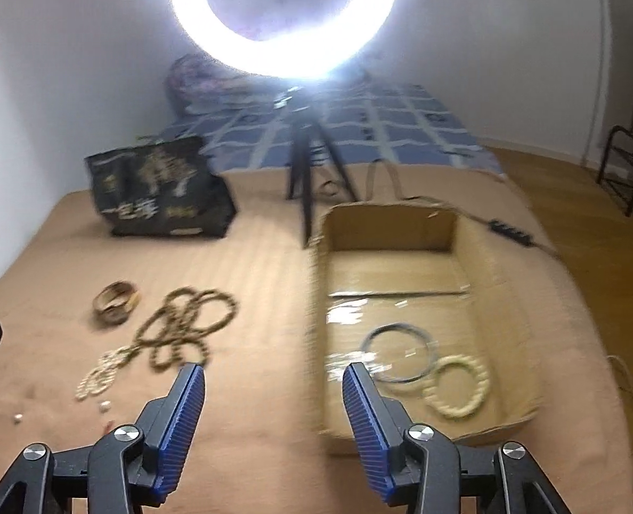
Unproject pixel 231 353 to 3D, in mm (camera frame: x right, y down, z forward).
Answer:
(-81, 93, 299)

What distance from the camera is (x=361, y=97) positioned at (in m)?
1.092

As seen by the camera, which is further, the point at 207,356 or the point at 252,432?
the point at 207,356

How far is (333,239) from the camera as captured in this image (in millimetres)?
390

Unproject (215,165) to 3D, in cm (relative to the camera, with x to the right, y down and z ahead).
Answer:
(-21.4, -20.1, 67.0)

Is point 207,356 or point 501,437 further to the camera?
point 207,356

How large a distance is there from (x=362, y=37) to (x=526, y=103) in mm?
1636

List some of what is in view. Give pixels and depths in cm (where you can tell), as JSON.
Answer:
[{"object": "dark thin bangle", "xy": [397, 351]}, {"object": "cream bead bracelet", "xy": [461, 386]}, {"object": "cardboard box", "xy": [387, 235], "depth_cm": 38.7}]

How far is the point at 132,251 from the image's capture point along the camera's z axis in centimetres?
44.4

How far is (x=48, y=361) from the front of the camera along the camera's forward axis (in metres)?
0.285

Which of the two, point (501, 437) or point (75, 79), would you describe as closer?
point (501, 437)

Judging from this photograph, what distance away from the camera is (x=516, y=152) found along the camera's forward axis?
1503 millimetres

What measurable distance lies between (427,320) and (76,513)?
1.262ft

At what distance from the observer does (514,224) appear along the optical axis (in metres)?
0.449

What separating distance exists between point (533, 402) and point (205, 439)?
25.9 cm

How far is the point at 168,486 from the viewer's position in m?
0.060

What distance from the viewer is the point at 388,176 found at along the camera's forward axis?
1.840ft

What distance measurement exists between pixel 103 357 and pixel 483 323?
15.88 inches
